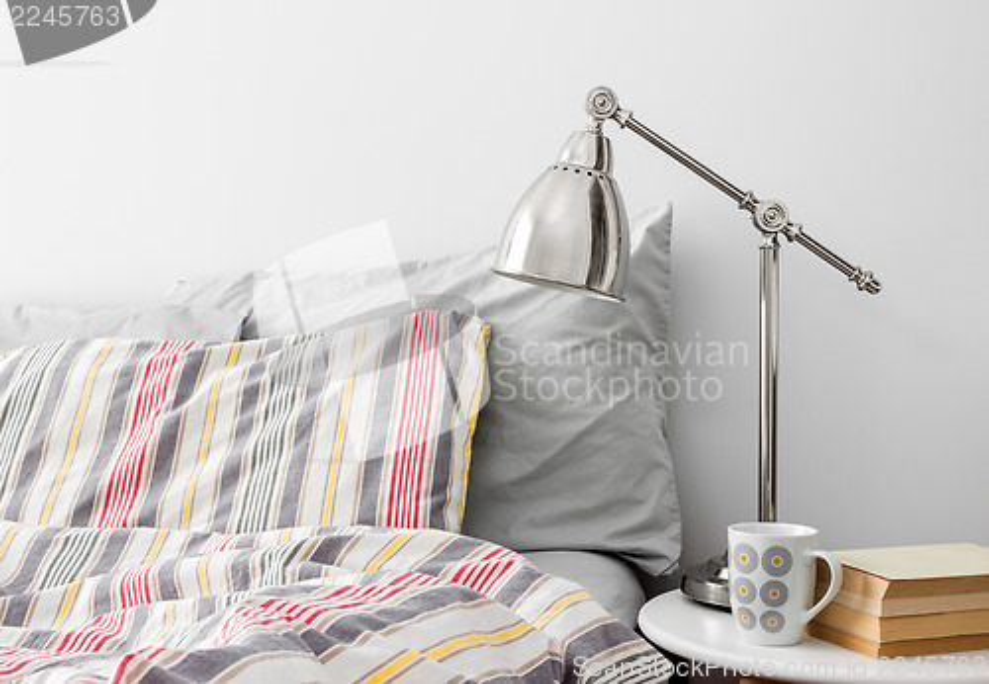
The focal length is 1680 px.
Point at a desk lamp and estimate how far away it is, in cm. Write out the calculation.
Position in the image: (598, 265)
Edges: (566, 143), (776, 518)
Size in pixels = sqrt((776 - 566)^2 + (518 - 143)^2) = 430 px
Physical size ≈ 36.0 cm
Distance from the camera = focal length * physical size / size in pixels = 1680 * 36.0 / 430 = 140.7 cm
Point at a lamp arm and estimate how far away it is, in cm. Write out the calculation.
Position in the image: (744, 200)
Edges: (590, 95), (879, 291)
Size in pixels = sqrt((879 - 590)^2 + (291 - 95)^2) = 349 px
Physical size ≈ 30.2 cm
Distance from the camera = focal length * physical size / size in pixels = 1680 * 30.2 / 349 = 145.4 cm
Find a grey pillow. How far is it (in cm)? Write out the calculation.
Position in the image: (566, 404)
Edges: (491, 250), (653, 574)
Size in pixels = sqrt((653 - 491)^2 + (574 - 250)^2) = 362 px
Physical size ≈ 34.7 cm
Distance from the camera = focal length * physical size / size in pixels = 1680 * 34.7 / 362 = 161.0 cm
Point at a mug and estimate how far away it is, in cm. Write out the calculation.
Position in the image: (776, 580)
Edges: (774, 522), (778, 645)
Size in pixels = sqrt((778 - 774)^2 + (645 - 522)^2) = 123 px
Physical size ≈ 9.7 cm
Distance from the camera = focal length * physical size / size in pixels = 1680 * 9.7 / 123 = 132.5 cm
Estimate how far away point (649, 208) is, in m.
1.67
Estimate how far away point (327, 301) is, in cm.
170.6
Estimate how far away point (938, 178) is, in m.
1.61
